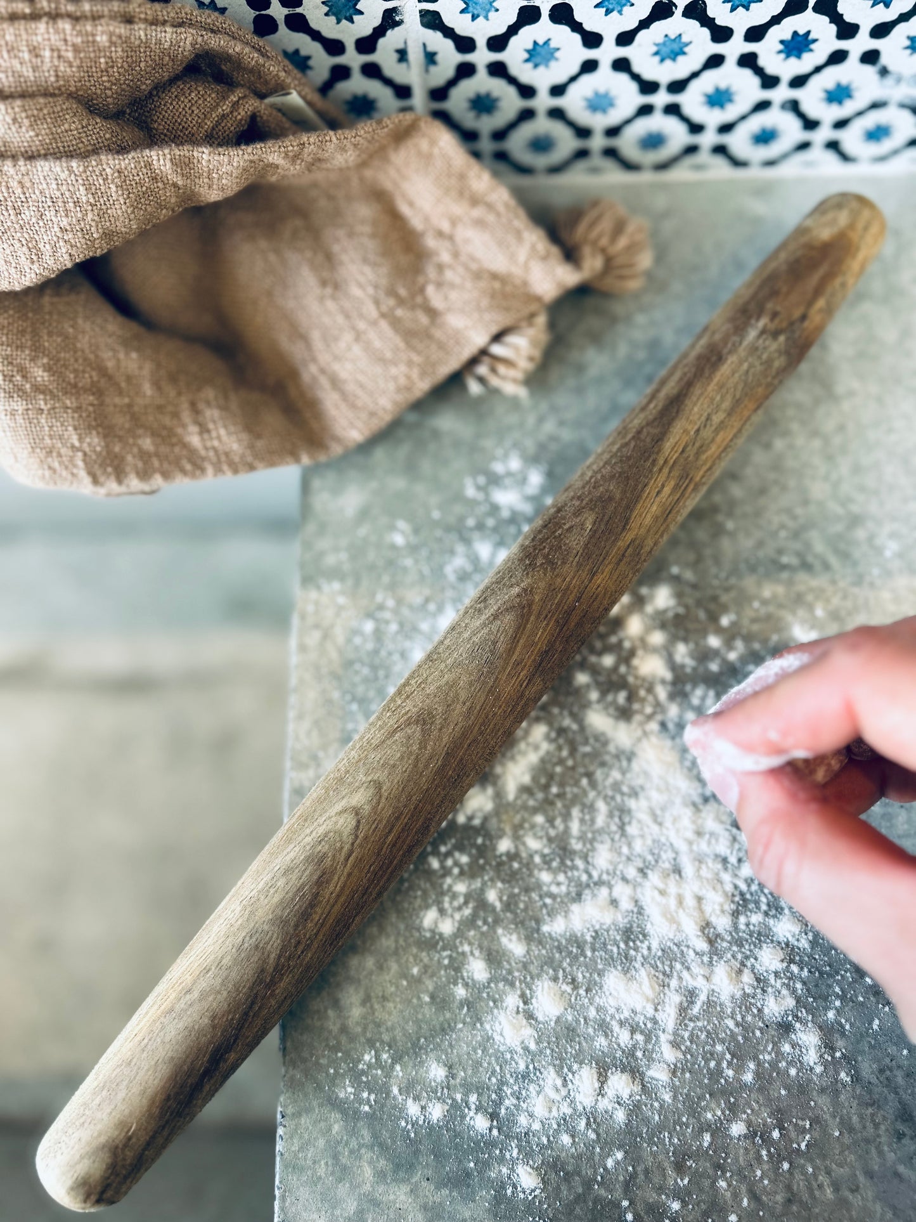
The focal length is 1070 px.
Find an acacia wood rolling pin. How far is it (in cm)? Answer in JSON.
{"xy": [449, 715], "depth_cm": 31.4}
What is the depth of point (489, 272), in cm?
36.7
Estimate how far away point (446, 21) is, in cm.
33.4
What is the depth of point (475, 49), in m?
0.34
